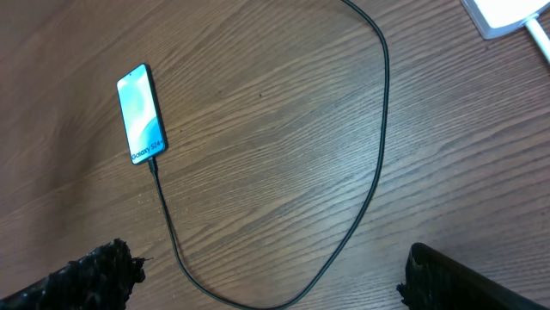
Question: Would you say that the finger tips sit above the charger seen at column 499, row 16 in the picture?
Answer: no

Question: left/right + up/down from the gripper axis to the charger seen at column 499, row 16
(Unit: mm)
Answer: 206 mm to the right; 80 mm up

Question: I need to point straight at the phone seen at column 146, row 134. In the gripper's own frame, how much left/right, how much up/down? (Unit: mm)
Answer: 204 mm to the left; 86 mm down

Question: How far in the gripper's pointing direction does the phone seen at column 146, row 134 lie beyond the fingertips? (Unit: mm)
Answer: 344 mm

